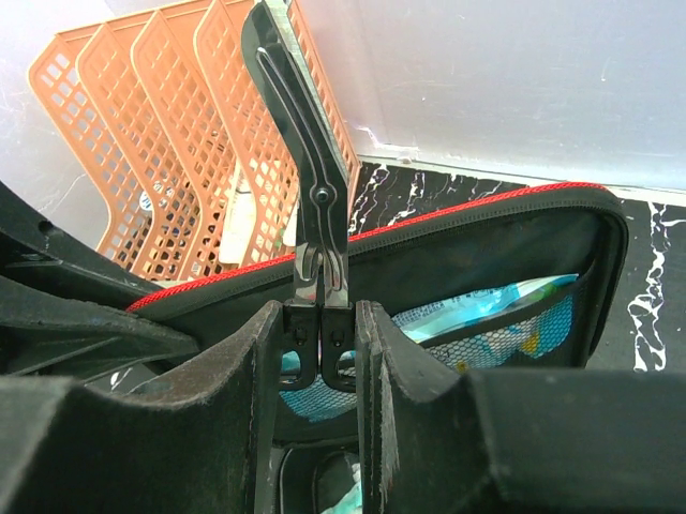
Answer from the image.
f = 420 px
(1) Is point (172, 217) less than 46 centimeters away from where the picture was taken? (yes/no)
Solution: No.
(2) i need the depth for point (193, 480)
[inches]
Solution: Looks like 2 inches.
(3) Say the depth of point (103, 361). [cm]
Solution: Roughly 20 centimeters.
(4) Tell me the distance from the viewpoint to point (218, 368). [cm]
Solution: 8 centimeters from the camera.
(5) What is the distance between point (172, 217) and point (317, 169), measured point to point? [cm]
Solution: 56 centimeters or so.
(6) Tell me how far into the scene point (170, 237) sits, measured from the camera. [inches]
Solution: It's about 24 inches away.
